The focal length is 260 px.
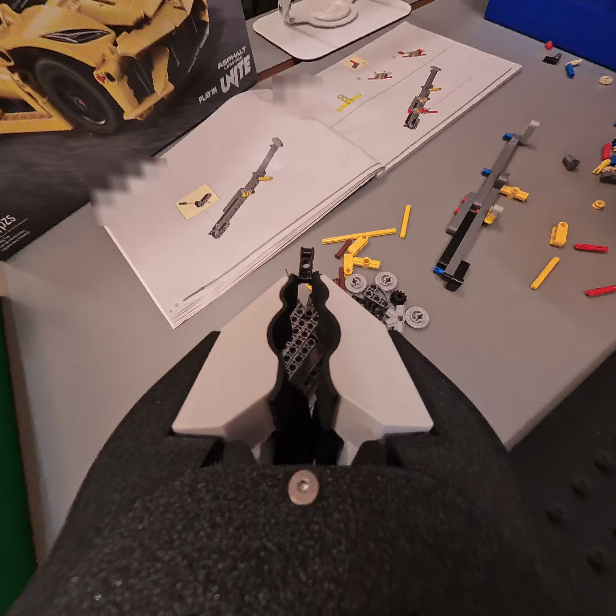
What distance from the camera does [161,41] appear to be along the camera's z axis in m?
0.263

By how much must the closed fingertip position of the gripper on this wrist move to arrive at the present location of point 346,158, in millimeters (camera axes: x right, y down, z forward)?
(41, -145, 124)

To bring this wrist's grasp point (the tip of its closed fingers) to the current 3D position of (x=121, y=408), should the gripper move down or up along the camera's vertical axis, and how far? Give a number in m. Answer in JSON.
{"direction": "down", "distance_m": 0.093}

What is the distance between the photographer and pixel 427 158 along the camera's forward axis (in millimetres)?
287

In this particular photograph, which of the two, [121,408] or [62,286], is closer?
[121,408]

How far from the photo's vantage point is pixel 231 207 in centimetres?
27.3

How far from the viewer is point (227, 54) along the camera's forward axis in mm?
316

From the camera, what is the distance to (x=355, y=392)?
0.073 meters

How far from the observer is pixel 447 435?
2.47 inches

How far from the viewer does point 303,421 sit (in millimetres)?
186

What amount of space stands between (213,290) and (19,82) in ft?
0.741

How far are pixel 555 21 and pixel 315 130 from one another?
1.186 feet

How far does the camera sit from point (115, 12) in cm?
22.9

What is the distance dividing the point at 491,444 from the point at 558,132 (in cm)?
40.0

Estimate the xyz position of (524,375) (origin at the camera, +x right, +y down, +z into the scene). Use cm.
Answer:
(16.1, 5.0, 19.2)

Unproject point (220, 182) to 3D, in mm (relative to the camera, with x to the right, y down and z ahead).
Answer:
(-97, -140, 287)

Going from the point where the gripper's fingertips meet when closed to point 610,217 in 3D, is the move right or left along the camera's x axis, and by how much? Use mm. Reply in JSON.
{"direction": "right", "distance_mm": 282}

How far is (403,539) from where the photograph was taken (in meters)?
0.043

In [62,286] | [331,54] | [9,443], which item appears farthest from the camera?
[331,54]

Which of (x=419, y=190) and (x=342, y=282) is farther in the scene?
(x=419, y=190)

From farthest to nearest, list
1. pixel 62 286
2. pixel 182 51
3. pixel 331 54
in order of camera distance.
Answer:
pixel 331 54 → pixel 182 51 → pixel 62 286

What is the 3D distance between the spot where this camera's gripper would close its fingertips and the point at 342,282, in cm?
8.2

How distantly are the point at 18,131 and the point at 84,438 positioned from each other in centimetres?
26.8

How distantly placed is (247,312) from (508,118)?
39.4 cm

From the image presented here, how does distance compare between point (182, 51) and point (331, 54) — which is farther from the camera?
point (331, 54)

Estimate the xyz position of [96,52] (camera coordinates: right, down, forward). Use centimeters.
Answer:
(-19.1, -23.1, 23.4)

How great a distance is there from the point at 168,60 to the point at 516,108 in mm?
400
